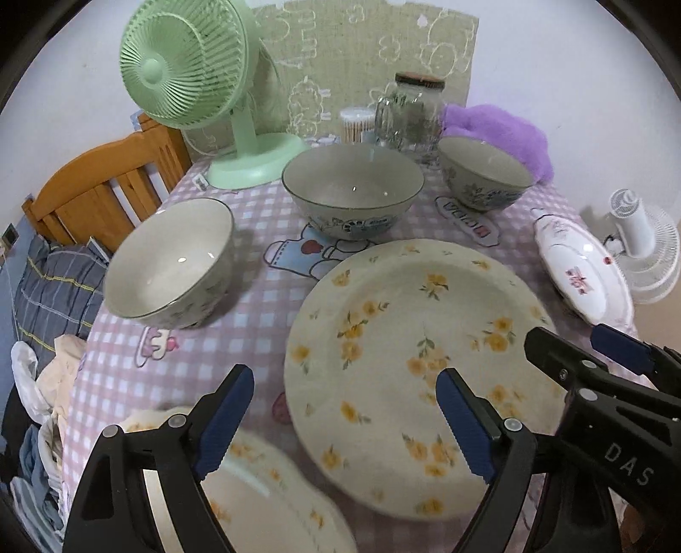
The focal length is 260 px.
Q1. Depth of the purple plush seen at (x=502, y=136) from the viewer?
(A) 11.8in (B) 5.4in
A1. (A) 11.8in

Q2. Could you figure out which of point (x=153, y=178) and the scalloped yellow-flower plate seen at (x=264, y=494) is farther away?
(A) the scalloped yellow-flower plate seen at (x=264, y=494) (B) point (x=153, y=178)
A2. (B) point (x=153, y=178)

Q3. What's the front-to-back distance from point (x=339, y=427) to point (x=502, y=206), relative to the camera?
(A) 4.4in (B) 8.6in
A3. (A) 4.4in

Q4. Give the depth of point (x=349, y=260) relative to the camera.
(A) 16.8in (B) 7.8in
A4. (B) 7.8in

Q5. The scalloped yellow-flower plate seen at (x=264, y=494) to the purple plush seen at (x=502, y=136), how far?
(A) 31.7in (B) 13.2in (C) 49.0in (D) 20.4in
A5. (D) 20.4in

